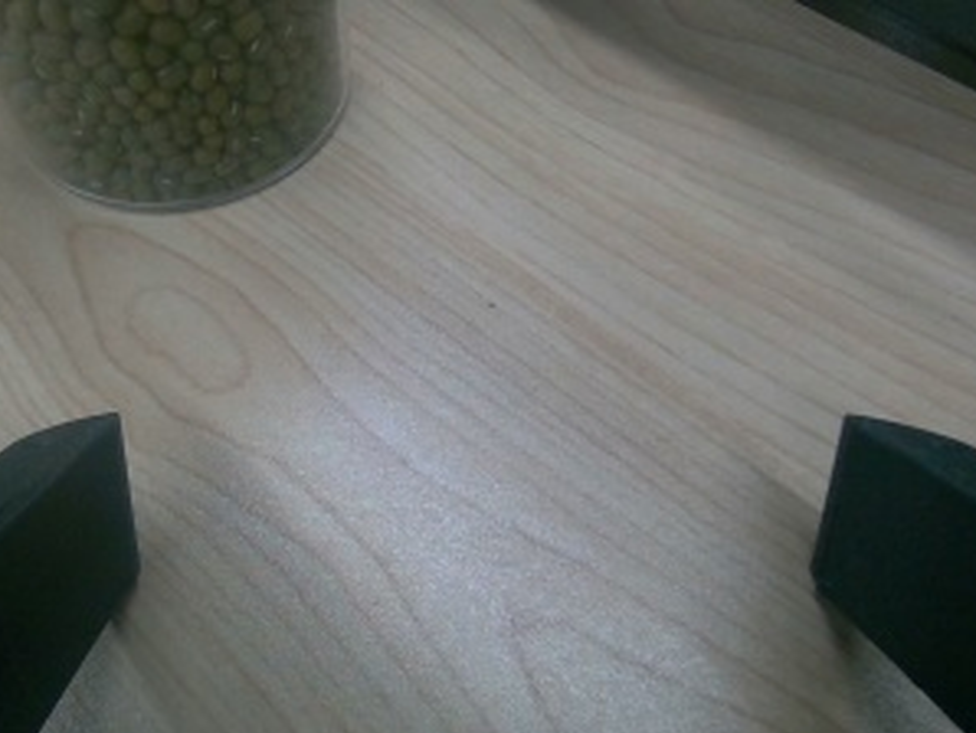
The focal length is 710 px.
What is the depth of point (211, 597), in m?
0.090
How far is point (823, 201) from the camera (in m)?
0.117
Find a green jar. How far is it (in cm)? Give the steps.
Position in the image: (175, 96)
Edge pixels: (11, 104), (342, 104)
Size in the image = 342 − 11 = 331 px
Physical size ≈ 5.1 cm
Depth = focal length × physical size / size in the image = 710 × 5.1 / 331 = 10.9 cm
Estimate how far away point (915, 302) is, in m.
0.107
